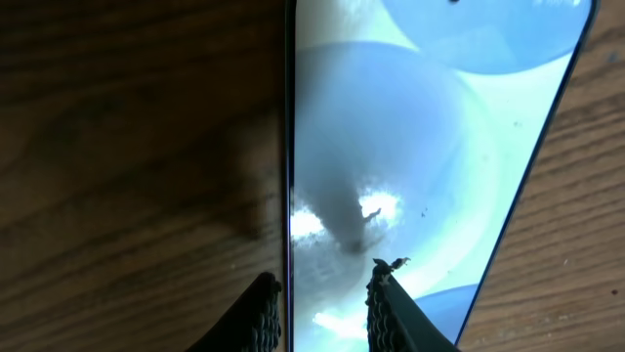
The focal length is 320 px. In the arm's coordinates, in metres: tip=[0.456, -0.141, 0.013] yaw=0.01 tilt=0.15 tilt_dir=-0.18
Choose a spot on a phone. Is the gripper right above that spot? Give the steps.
Phone: at (426, 78)
Spot straight below the gripper: (303, 252)
Offset right in the picture: about 0.034 m
Offset up in the picture: about 0.058 m
Picture right, in the arm's axes = (cos(yaw), sin(yaw)) = (cos(0.01), sin(0.01)) = (1.000, 0.010)
Picture up, in the arm's axes = (-sin(yaw), cos(yaw)) = (-0.010, 1.000)
Move = offset right * picture right + offset up * picture up = 0.034 * (1.000, 0.010) + 0.058 * (-0.010, 1.000) = (0.033, 0.058) m
Target = tip + move = (0.456, -0.141) + (0.033, 0.058) = (0.489, -0.083) m
Distance to move = sqrt(0.033^2 + 0.058^2) = 0.067 m
Lined up (within 0.02 m)? 0.067 >= 0.02, so no
